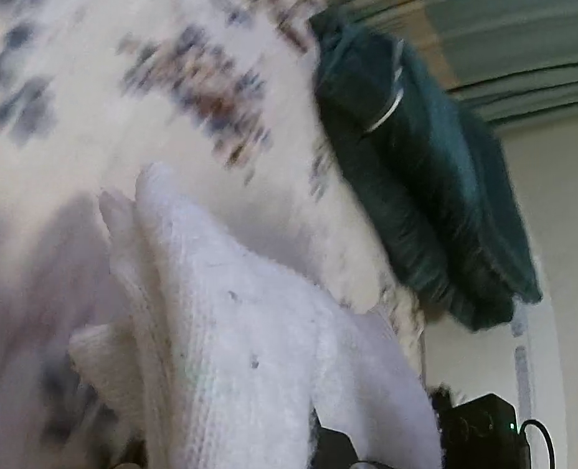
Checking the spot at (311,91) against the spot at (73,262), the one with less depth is the spot at (73,262).
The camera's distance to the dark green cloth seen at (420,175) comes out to 28.1 inches.
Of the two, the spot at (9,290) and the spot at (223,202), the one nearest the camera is the spot at (9,290).
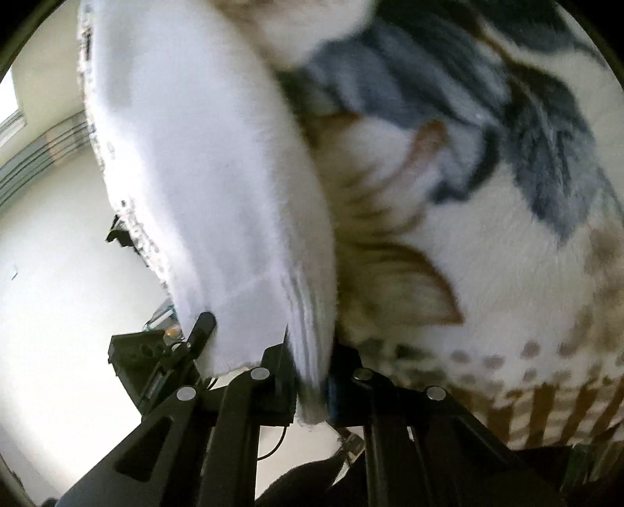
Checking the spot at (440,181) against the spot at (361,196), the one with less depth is the spot at (440,181).
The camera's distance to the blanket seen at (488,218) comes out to 2.4 inches.
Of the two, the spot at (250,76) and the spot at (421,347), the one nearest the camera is the spot at (250,76).
